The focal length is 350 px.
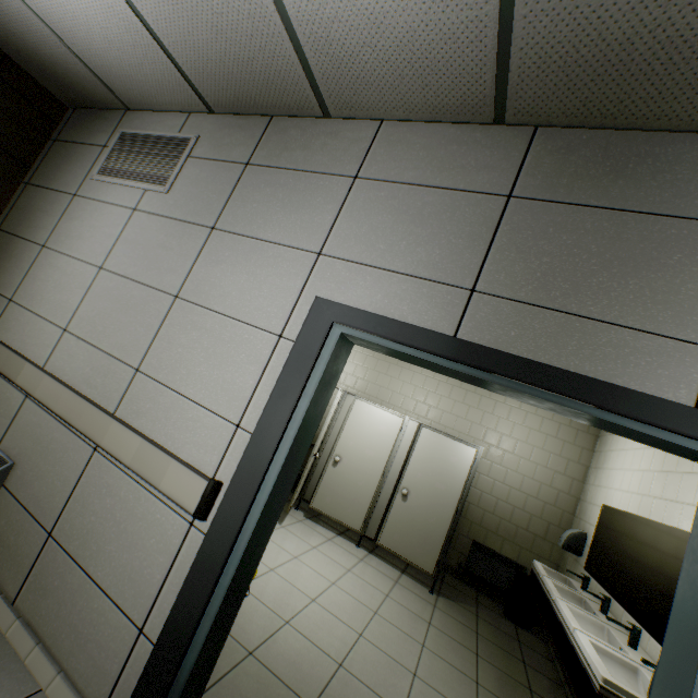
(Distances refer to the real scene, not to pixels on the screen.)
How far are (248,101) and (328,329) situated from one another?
1.72 metres

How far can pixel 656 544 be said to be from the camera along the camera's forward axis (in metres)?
2.91

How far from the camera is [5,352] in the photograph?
2.46m

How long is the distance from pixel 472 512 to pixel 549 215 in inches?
210

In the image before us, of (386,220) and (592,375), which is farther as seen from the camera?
(386,220)

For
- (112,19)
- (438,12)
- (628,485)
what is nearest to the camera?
(438,12)

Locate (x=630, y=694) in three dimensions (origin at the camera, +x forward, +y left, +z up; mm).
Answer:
(1803, -1456, -1783)

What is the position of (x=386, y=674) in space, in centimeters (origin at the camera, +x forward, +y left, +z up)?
(268, -29, -250)

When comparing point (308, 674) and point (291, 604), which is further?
point (291, 604)

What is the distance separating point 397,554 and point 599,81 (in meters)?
5.12

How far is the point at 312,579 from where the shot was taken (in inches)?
141

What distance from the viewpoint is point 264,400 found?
1.71 meters

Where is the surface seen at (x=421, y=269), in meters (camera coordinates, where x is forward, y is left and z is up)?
(1.63, -0.34, 0.37)

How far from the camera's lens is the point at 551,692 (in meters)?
3.42

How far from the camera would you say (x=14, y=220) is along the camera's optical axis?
10.1ft

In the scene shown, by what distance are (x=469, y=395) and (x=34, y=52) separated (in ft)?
21.4

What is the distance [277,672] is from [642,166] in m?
3.42

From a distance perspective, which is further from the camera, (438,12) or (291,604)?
(291,604)

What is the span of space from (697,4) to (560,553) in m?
6.07

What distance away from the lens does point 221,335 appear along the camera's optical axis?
1.92 m

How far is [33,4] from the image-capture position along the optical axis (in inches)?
88.1

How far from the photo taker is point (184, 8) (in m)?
1.81

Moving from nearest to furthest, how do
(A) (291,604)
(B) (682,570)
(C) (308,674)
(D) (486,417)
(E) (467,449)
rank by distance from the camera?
(B) (682,570), (C) (308,674), (A) (291,604), (E) (467,449), (D) (486,417)
